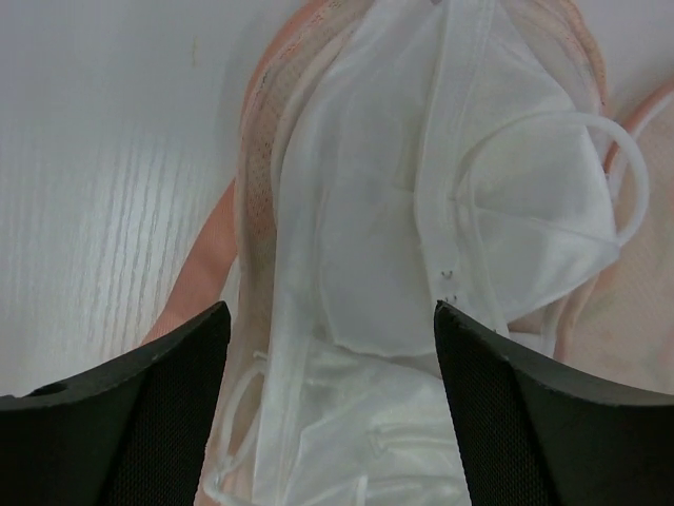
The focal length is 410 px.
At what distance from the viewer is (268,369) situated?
0.583 ft

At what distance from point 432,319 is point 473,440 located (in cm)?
8.3

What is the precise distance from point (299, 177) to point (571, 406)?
0.432 feet

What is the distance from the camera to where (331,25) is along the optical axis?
0.566 ft

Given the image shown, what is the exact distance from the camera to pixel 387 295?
0.607 feet

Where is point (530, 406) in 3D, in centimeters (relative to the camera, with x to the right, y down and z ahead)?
(3.6, 2.8, 7.6)

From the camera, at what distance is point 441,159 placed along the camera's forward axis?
179mm

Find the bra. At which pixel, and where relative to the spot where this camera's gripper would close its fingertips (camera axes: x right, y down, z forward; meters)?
(415, 227), offset (0.038, -0.033, 0.035)

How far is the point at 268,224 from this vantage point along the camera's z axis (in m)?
0.184

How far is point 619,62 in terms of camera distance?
204 millimetres

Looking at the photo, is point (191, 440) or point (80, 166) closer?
point (191, 440)

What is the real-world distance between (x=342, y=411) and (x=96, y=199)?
0.145m

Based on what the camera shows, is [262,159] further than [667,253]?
No

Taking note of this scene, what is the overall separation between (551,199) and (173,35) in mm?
179

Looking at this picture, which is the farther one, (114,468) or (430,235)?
(430,235)

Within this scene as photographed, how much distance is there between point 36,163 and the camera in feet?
0.567

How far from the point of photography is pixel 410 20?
16.7cm

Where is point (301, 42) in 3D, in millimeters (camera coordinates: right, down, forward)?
(-14, -90, 174)
